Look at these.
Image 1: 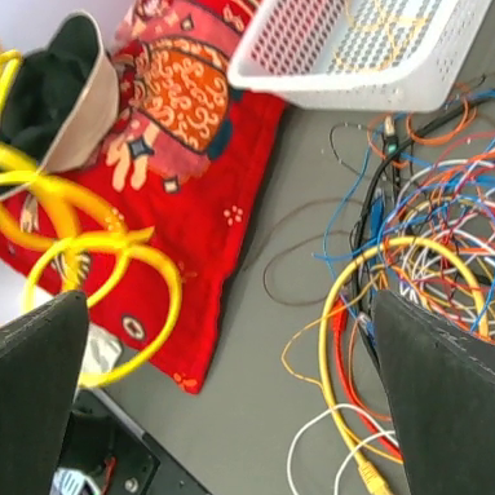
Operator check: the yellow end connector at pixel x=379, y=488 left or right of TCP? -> Right.
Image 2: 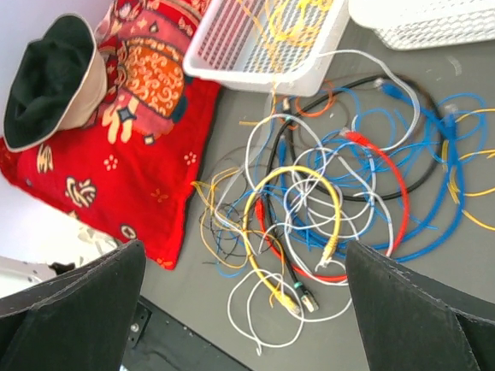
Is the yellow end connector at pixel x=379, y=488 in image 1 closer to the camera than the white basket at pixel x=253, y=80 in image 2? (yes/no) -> Yes.
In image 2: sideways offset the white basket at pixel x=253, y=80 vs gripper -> Right: 0.2 in.
